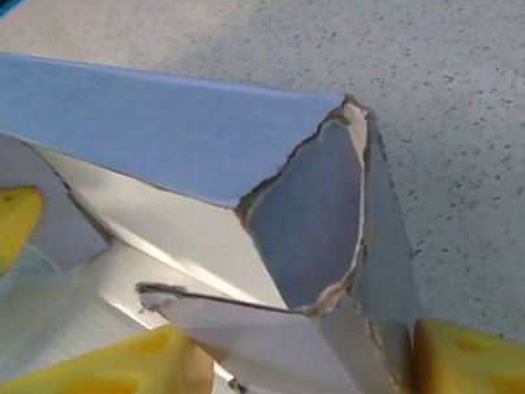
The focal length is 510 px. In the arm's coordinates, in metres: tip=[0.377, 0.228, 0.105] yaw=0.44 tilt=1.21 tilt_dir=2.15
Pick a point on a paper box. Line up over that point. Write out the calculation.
Paper box: at (257, 189)
Where the gripper would land: (311, 346)
Gap right in the picture ≈ 0.008 m, after correcting for the viewing angle (in raw pixels, the point is left of the landing spot)
Gap up in the picture ≈ 0.004 m
Picture right, in the arm's axes = (cos(yaw), sin(yaw)) = (cos(0.44), sin(0.44)) = (0.905, 0.426)
Picture up, in the arm's axes = (-sin(yaw), cos(yaw)) = (-0.426, 0.905)
Move = gap right × picture right + gap up × picture up = 0.008 × (0.905, 0.426) + 0.004 × (-0.426, 0.905) = (0.006, 0.007) m
Goal = tip + move = (0.377, 0.228) + (0.006, 0.007) = (0.383, 0.235) m
Length of the move = √(0.006² + 0.007²) = 0.009 m
Lined up to begin with (within 0.02 m)? 0.009 < 0.02, so yes
